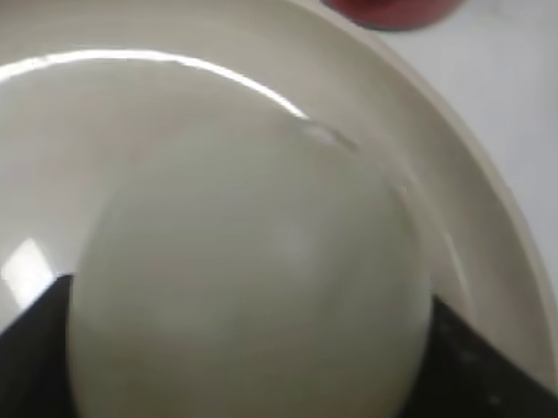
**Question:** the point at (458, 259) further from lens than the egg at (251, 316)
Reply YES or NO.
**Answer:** YES

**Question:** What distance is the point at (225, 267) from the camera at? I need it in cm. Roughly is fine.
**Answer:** Looks like 9 cm.

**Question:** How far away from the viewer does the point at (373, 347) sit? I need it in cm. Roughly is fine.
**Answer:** Close to 10 cm.

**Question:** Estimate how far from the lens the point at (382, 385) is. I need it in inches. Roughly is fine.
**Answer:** About 4 in.

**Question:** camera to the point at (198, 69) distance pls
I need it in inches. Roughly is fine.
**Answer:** 7 in.

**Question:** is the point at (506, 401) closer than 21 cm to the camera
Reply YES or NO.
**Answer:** YES

